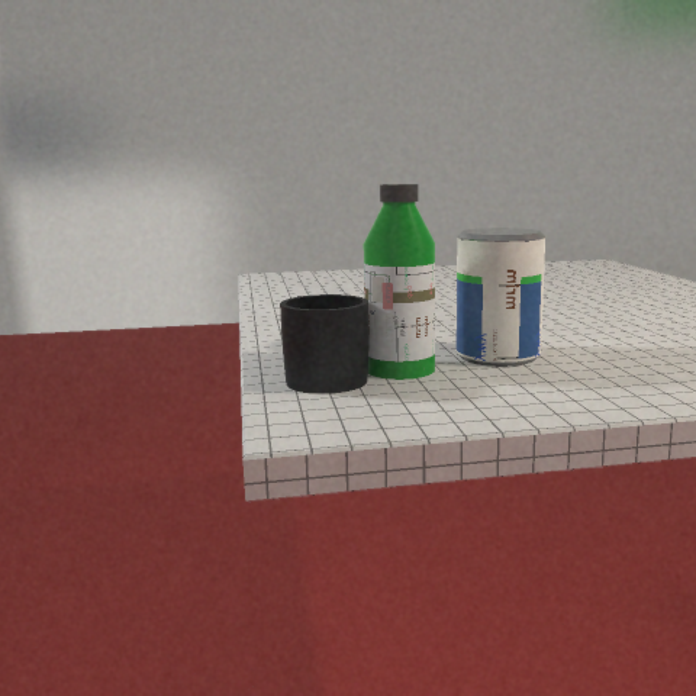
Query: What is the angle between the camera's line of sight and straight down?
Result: about 76 degrees
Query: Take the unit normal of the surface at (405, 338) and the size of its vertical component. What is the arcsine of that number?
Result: about 0 degrees
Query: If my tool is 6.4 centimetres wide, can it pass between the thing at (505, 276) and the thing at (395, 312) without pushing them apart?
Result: no
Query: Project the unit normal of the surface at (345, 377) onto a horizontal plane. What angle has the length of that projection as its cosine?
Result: about 3 degrees
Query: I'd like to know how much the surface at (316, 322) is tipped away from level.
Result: about 90 degrees
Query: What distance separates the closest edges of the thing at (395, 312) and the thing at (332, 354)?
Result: about 0.4 centimetres
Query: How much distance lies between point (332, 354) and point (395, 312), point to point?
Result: about 6.4 centimetres
